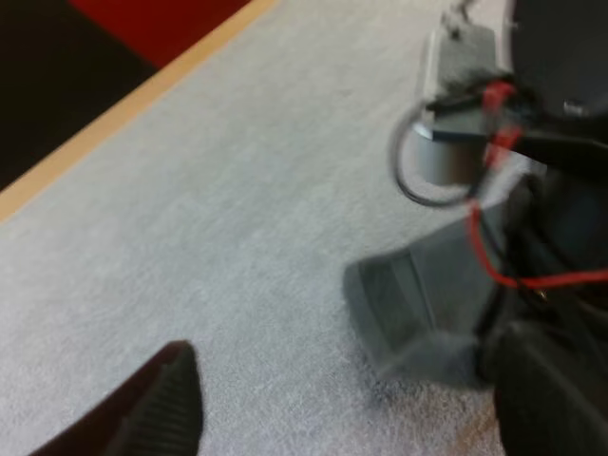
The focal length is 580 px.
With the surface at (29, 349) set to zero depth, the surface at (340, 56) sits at 4.4 inches.
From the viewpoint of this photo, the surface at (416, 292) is 18.0 inches away.
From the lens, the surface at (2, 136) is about 30.9 inches away.
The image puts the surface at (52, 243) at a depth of 22.9 inches.
